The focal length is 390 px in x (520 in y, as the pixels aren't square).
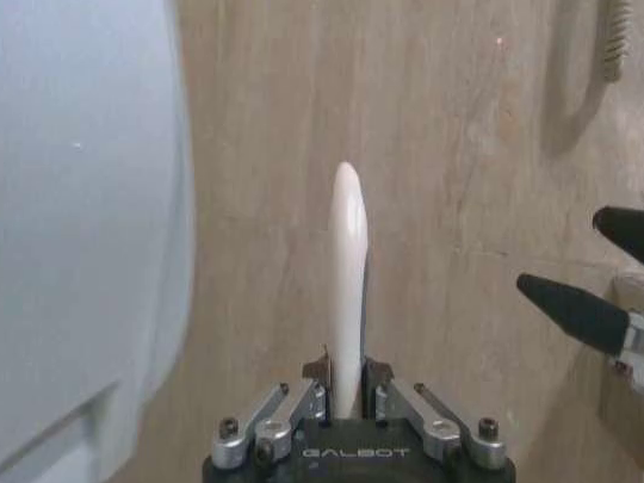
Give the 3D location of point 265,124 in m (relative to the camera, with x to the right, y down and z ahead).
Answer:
(-0.068, -0.105, 0.476)

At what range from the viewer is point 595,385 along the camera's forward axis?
1.387ft

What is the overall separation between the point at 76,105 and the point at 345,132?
346 mm

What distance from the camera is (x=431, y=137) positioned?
1.454 ft

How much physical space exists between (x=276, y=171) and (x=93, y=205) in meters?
0.335

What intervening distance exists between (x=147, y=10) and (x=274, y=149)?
30.0cm

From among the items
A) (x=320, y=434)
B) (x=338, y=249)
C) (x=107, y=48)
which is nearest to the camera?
(x=320, y=434)

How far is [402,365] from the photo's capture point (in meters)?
0.459

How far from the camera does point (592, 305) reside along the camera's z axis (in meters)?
0.226

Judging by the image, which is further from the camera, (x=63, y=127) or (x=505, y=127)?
(x=505, y=127)

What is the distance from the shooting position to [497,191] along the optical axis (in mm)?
433

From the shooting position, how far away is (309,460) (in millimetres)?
119

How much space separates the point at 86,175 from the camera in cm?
14.2

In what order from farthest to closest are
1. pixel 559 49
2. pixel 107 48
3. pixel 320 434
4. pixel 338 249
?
pixel 559 49 → pixel 338 249 → pixel 107 48 → pixel 320 434

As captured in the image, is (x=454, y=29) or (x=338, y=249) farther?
(x=454, y=29)

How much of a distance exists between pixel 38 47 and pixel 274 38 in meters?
0.370

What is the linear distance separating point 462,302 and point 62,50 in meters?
0.410

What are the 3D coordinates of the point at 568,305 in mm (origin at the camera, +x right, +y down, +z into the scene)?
(148, 29, 228)

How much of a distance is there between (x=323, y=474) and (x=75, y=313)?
103 millimetres

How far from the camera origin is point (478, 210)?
0.437 meters

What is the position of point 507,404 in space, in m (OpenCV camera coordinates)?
(0.214, 0.141, 0.440)

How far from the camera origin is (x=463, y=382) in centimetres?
44.7

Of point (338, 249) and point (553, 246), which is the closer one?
point (338, 249)
